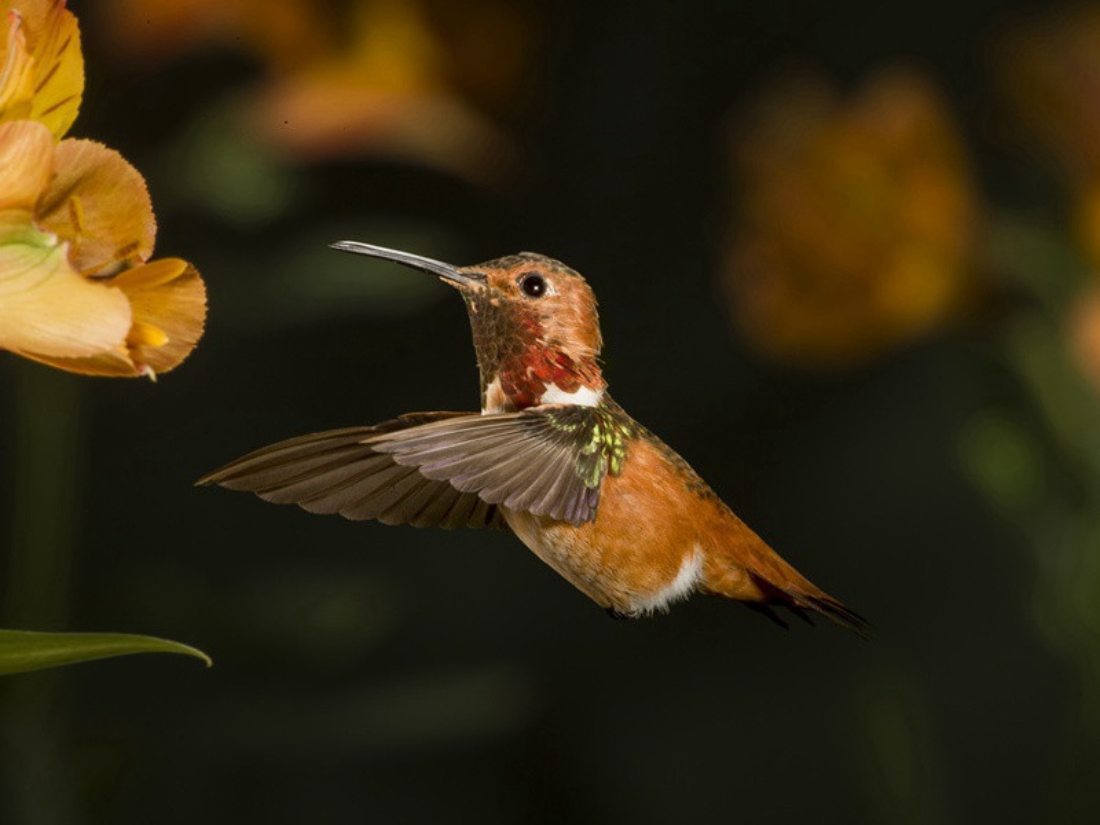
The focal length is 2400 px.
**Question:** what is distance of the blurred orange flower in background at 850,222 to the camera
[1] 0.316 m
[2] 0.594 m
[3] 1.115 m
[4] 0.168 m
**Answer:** [1]

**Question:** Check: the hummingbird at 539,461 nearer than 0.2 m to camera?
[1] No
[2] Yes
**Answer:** [1]

